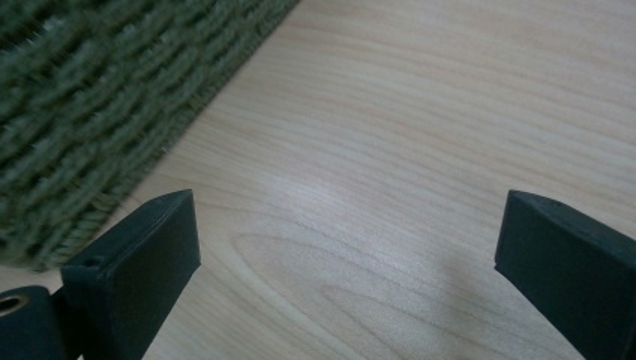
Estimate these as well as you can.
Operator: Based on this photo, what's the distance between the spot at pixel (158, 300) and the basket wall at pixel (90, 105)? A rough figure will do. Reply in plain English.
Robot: Approximately 76 mm.
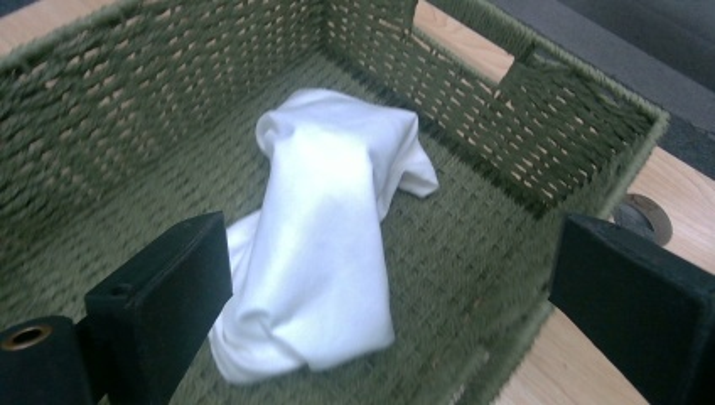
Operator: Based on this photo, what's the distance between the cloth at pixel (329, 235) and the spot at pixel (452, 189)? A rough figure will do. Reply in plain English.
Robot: Approximately 133 mm.
